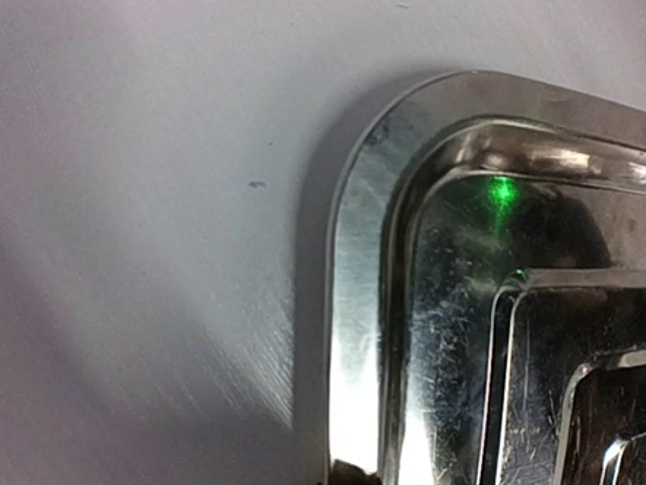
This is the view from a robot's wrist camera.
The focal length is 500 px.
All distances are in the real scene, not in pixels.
Pixel (16, 322) and pixel (547, 234) are 11.5cm apart.
The distance from the camera to pixel (360, 16) is 9.7cm.
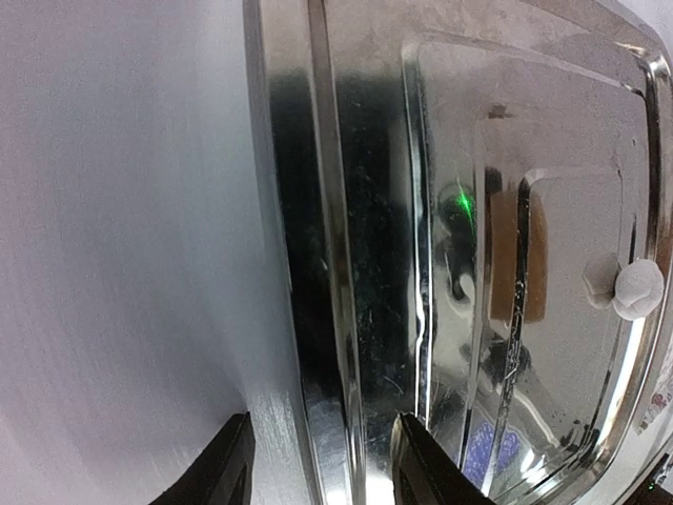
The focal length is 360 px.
Pixel (302, 89) and pixel (80, 206) are 6.3cm apart.
The distance from the camera to pixel (185, 418) is 9.0cm.
